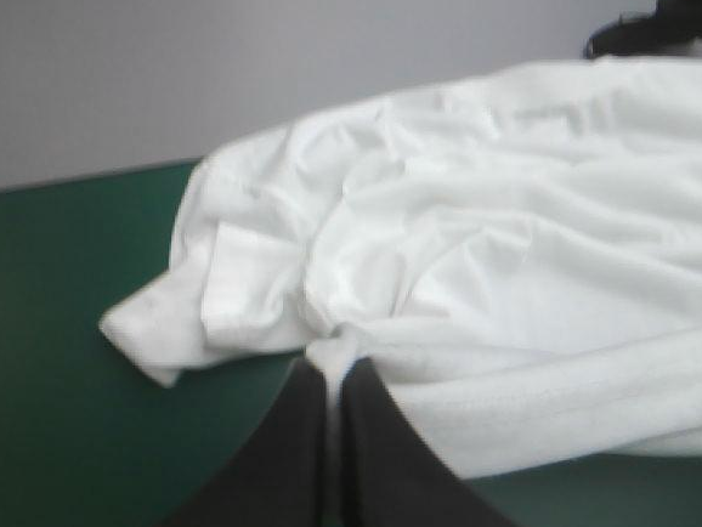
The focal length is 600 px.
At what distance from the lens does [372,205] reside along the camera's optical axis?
0.33 m

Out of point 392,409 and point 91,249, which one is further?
point 91,249

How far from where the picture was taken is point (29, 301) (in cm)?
34.0

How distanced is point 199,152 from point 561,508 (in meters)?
0.30

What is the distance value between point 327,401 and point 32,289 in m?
0.30

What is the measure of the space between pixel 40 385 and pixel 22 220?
4.28 inches

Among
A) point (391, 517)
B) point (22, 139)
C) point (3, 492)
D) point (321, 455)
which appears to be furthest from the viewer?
point (22, 139)

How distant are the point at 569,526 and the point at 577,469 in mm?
28

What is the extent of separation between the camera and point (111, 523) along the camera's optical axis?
0.29 m

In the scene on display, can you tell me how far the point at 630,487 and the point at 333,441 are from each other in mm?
267

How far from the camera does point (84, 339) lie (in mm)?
331

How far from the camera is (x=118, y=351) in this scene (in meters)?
0.33

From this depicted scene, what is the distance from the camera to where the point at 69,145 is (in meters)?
0.39

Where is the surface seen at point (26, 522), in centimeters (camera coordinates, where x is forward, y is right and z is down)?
(29.0, -15.6, 12.4)

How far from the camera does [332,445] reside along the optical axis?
0.11 m

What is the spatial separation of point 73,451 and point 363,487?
0.28 metres

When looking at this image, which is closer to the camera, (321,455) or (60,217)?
(321,455)

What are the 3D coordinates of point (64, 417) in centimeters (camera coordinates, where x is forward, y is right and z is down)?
(31.2, -14.8, 8.0)

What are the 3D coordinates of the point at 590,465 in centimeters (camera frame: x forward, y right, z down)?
(32.2, 12.4, 10.4)

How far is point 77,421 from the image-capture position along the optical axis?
0.31 metres

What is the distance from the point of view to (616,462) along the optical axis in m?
0.32

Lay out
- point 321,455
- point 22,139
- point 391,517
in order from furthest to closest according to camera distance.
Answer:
point 22,139, point 321,455, point 391,517

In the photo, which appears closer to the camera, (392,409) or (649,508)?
(392,409)
